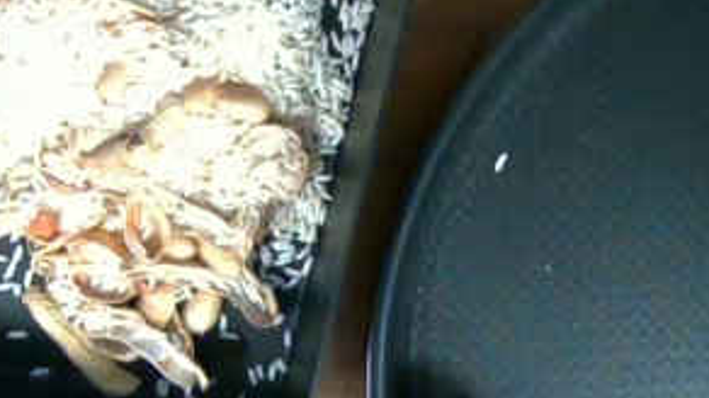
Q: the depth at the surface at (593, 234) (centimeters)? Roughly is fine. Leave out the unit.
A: 27
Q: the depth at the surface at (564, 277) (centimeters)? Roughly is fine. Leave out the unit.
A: 27
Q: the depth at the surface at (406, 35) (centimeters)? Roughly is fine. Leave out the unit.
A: 26
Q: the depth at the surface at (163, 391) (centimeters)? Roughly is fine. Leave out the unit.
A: 28
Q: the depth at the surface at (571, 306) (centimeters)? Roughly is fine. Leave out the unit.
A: 28
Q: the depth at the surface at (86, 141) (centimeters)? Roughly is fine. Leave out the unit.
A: 26
